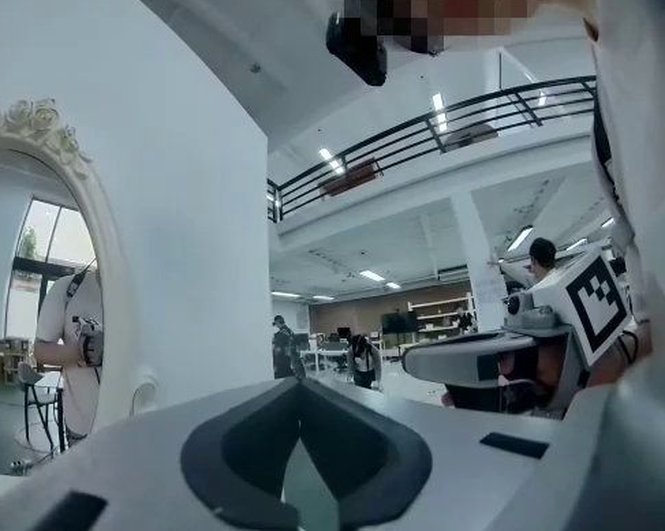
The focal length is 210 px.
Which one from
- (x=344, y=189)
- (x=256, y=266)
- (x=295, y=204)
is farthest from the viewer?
(x=295, y=204)

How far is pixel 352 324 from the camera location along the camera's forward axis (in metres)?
5.768

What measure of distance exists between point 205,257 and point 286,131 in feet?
14.217

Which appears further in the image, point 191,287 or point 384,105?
point 384,105

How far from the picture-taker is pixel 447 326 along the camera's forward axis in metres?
5.637

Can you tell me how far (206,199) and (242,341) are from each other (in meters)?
0.384

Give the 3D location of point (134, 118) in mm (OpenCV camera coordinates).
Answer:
(-444, -367, 294)

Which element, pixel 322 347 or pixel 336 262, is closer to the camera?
pixel 336 262

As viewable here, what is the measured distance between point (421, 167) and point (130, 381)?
2.814 metres

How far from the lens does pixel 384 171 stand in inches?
111.66

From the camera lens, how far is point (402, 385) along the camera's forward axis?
3932mm

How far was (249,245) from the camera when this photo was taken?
57.1 centimetres

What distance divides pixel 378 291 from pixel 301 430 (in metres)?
6.035

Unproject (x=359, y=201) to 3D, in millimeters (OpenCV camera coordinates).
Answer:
(353, -808, 2581)

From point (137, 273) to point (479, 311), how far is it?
234.3 centimetres

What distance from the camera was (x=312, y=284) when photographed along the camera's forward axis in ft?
16.580

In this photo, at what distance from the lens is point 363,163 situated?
2851mm

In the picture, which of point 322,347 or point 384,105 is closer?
point 384,105

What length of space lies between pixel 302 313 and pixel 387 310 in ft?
8.043

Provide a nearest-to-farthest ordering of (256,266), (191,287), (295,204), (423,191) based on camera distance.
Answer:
(191,287)
(256,266)
(423,191)
(295,204)

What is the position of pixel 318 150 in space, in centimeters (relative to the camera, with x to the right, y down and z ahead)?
(-27.4, -291.4, 490.8)

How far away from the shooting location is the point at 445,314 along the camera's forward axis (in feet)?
18.622

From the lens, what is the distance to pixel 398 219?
2.577 meters
